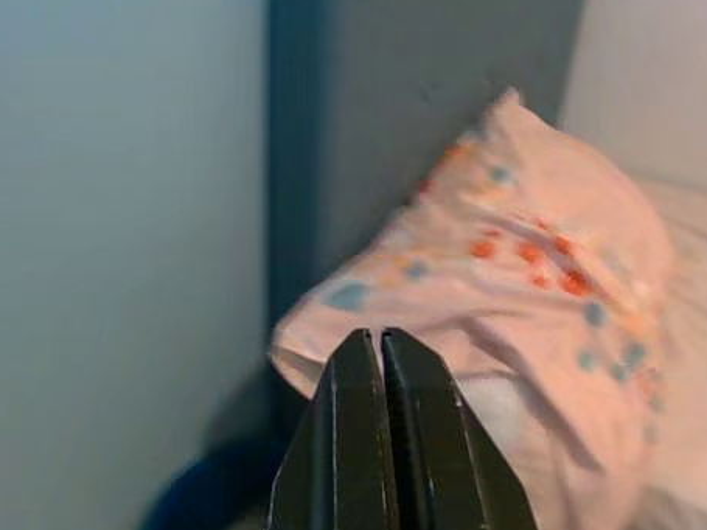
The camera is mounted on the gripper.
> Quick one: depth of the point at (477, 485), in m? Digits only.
0.073
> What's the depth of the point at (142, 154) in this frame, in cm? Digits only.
56.3
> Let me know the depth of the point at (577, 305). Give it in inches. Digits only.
25.4
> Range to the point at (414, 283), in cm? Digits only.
63.6
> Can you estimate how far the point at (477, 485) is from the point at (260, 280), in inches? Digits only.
28.3
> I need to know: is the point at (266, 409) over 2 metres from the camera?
No.
